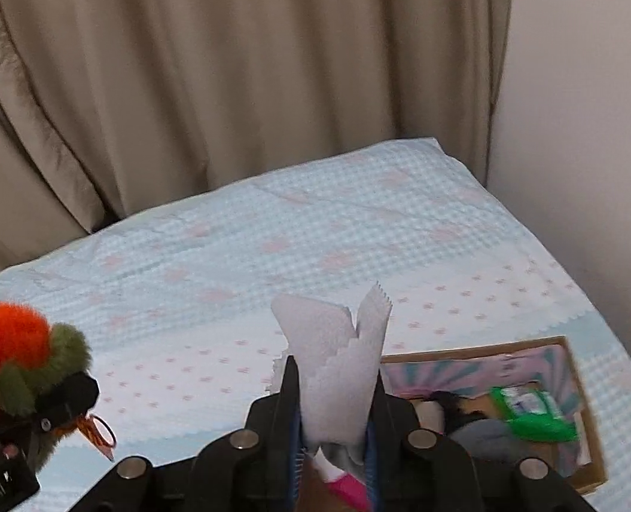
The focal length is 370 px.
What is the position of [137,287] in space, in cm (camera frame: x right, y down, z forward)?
(-35.4, 5.8, 67.6)

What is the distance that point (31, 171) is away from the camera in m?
0.744

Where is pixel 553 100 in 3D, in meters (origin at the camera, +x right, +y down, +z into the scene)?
(0.495, -0.338, 0.611)

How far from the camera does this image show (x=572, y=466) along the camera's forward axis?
27.1cm

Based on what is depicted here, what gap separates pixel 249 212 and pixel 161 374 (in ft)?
1.166

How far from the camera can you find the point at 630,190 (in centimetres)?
47.1

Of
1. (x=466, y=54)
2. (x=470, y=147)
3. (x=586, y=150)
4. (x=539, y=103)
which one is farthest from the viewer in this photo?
(x=470, y=147)

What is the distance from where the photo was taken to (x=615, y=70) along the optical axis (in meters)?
0.413

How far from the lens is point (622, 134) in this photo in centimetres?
45.2

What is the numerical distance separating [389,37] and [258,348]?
77.9cm

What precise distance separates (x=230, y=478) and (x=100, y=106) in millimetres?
916

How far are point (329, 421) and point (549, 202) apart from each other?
2.777 ft

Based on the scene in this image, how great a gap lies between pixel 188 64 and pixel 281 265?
1.723 ft

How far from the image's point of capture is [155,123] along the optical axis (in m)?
0.808

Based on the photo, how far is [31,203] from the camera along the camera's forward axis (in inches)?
31.33

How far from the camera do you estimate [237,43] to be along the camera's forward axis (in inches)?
29.60

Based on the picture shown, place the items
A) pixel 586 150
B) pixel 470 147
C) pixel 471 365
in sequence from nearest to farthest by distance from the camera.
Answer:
1. pixel 471 365
2. pixel 586 150
3. pixel 470 147

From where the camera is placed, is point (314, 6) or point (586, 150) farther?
point (314, 6)

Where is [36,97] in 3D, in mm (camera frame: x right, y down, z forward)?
(-691, -403, 655)

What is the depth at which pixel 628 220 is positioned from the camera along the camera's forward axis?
1.612ft

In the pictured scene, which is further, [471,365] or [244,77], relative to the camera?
[244,77]

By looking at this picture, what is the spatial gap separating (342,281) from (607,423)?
46.2 centimetres

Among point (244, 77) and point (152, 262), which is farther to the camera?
point (244, 77)
